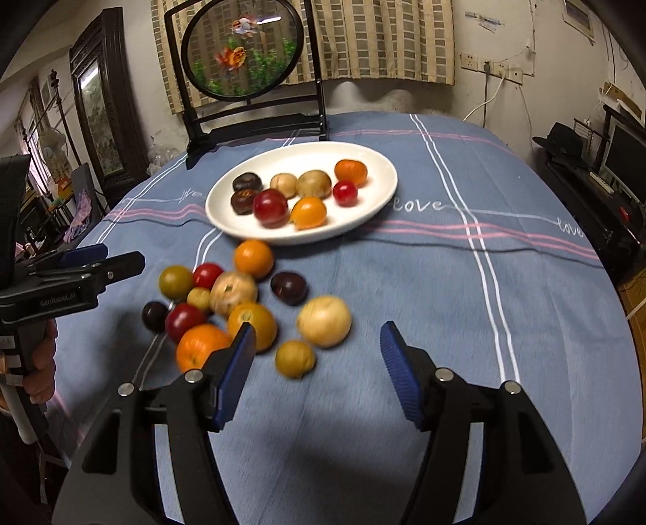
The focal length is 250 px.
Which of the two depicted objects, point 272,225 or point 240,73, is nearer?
point 272,225

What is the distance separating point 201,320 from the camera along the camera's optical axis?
0.604ft

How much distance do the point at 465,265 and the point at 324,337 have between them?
153mm

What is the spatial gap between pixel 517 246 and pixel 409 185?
0.168m

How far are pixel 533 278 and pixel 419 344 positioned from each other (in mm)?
149

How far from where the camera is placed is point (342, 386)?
157 mm

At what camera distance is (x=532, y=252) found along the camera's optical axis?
19.8 centimetres

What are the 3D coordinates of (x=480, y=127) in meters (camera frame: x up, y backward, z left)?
(0.378, -0.505, -0.445)

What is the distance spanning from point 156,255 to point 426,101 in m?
1.184

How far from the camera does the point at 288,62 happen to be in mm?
408

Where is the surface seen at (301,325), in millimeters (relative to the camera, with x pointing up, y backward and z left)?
(-43, -170, 13)

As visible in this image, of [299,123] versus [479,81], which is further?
[479,81]

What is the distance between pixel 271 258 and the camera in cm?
23.2

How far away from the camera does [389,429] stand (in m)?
0.131

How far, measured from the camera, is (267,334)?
17.1 cm

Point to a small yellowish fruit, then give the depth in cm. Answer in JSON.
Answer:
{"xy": [294, 359], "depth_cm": 15.7}

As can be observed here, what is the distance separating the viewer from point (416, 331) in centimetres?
17.8

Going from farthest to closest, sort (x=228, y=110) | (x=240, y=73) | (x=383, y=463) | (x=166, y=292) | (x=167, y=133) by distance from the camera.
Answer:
1. (x=167, y=133)
2. (x=228, y=110)
3. (x=240, y=73)
4. (x=166, y=292)
5. (x=383, y=463)
